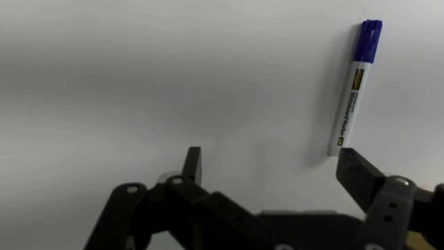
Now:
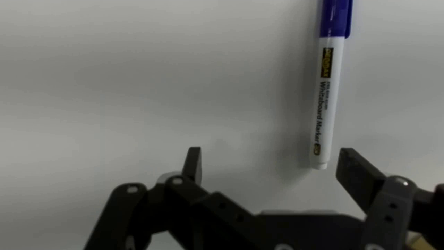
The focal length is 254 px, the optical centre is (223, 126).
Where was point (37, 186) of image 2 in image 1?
[102, 151]
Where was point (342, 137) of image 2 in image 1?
[355, 135]
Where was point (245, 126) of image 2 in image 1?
[289, 119]
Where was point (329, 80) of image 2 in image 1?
[357, 91]
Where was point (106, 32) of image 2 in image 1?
[200, 30]
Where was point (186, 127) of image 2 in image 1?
[245, 114]
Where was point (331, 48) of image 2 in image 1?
[362, 70]
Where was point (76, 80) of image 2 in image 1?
[165, 64]
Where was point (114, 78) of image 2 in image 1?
[197, 67]
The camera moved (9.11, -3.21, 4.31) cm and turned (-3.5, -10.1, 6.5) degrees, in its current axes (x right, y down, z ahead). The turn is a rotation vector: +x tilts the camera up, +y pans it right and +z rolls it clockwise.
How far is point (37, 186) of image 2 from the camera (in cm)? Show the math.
Same point in image 1: (102, 151)
Lens distortion: small
With the camera's turn undone = (102, 151) rotated by (3.5, 10.1, -6.5) degrees = (156, 144)
Parallax in x = 156 - 37 = 119 px
Pixels from centre = 156 - 223 = -67 px
Depth = (focal length · move right - pixels from centre · move ahead) / parallax = (254 · 9.11 - (-67) · 4.31) / 119 = (2313.94 - (-288.77)) / 119 = 2602.71 / 119 = 21.9 cm
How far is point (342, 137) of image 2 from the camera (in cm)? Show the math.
Same point in image 1: (355, 135)
Lens distortion: small
With the camera's turn undone = (355, 135) rotated by (3.5, 10.1, -6.5) degrees = (418, 100)
Parallax in x = 418 - 342 = 76 px
Pixels from centre = 418 - 223 = 195 px
Depth = (focal length · move right - pixels from centre · move ahead) / parallax = (254 · 9.11 - 195 · 4.31) / 76 = (2313.94 - 840.45) / 76 = 1473.49 / 76 = 19.4 cm
